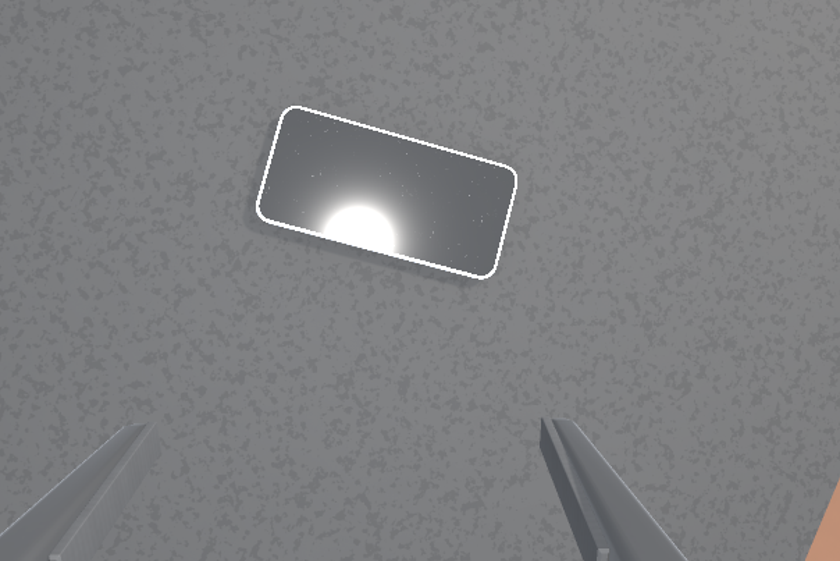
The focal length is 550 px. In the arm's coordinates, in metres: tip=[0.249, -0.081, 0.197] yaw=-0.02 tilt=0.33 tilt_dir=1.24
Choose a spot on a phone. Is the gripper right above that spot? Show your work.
Phone: pixel (387, 192)
Where the gripper would land: (346, 309)
Offset right in the picture ≈ 0.027 m
Offset up in the picture ≈ 0.075 m
Picture right, in the arm's axes = (cos(yaw), sin(yaw)) = (cos(-0.02), sin(-0.02)) = (1.000, -0.020)
Picture up, in the arm's axes = (-sin(yaw), cos(yaw)) = (0.020, 1.000)
Move = offset right × picture right + offset up × picture up = 0.027 × (1.000, -0.020) + 0.075 × (0.020, 1.000) = (0.029, 0.074) m
Goal = tip + move = (0.249, -0.081) + (0.029, 0.074) = (0.278, -0.007) m
Length of the move = √(0.029² + 0.074²) = 0.079 m
Lined up (within 0.02 m)? 0.079 ≥ 0.02, so no
